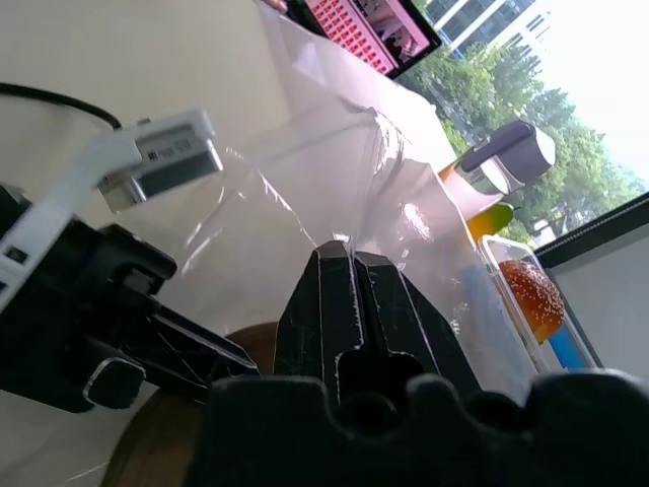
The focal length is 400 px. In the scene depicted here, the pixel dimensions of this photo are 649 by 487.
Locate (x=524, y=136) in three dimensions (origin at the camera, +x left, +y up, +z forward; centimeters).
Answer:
(-17.2, 9.0, 33.4)

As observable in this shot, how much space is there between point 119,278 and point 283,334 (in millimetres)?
92

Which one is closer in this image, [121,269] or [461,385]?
[461,385]

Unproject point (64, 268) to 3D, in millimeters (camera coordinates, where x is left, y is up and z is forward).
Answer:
(79, -8, 123)

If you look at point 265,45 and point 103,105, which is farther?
point 265,45

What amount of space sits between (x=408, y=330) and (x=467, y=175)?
0.318 metres

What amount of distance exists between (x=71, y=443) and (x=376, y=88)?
61.0cm

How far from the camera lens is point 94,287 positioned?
13.1 centimetres

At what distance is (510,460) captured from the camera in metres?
0.048

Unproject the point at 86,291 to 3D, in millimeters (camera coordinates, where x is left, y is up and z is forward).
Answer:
(76, -16, 129)

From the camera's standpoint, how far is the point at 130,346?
0.146m

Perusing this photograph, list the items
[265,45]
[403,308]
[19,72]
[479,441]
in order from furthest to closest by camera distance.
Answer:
[265,45] → [19,72] → [403,308] → [479,441]

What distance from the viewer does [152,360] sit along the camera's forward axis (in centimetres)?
15.1

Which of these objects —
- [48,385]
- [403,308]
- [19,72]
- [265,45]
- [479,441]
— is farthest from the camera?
[265,45]

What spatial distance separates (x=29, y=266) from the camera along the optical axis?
0.112 m

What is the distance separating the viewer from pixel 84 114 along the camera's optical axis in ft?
0.835

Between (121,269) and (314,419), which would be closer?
(314,419)

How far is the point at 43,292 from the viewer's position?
0.119 m

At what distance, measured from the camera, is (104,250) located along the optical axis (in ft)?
0.429

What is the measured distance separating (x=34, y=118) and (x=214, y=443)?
0.842ft

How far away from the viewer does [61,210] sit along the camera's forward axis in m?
0.116

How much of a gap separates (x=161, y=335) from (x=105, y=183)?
0.061 m
